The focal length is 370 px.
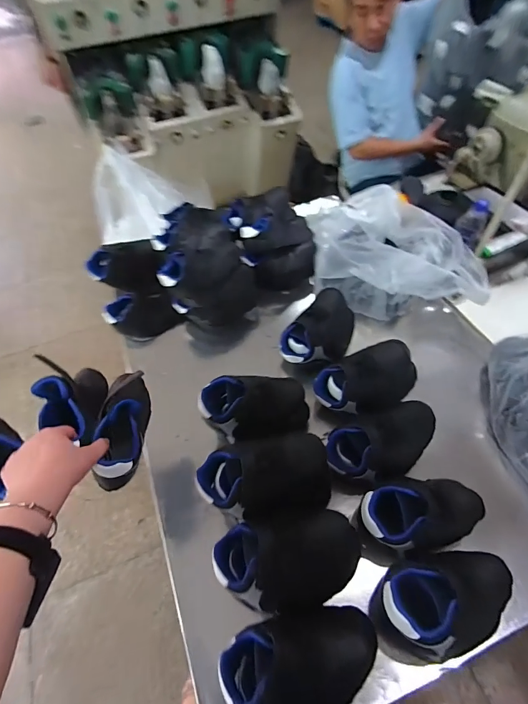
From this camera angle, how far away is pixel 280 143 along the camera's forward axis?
202.0 centimetres

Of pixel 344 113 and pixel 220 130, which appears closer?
pixel 344 113

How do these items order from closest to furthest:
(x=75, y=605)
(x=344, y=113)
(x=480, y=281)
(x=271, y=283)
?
(x=480, y=281)
(x=271, y=283)
(x=75, y=605)
(x=344, y=113)

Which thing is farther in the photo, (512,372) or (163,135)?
(163,135)

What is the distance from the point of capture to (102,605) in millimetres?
1243

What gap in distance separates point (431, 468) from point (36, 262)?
247.4 cm

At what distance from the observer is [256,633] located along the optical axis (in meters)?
0.481

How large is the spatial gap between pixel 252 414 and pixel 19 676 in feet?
3.975

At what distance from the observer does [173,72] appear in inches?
71.55

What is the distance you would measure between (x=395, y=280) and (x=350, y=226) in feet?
1.111

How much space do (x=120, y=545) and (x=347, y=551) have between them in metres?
1.047

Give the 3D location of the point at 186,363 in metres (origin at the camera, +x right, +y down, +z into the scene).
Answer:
(-0.213, 0.032, 1.012)

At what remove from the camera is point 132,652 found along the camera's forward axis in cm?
116.7

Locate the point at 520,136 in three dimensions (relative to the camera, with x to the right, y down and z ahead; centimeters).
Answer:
(74.9, -62.7, 106.8)

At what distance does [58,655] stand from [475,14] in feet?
8.719

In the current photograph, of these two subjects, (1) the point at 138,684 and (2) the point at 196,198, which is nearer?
(1) the point at 138,684

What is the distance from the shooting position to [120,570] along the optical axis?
1.292 metres

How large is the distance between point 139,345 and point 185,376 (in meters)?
0.146

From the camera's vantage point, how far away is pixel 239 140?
1.955 metres

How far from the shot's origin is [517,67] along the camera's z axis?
141.6 centimetres

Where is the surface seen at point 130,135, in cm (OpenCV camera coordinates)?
(-61.1, -98.7, 167.2)

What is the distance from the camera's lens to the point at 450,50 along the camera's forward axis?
1.404 m

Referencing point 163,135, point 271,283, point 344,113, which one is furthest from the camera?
point 163,135
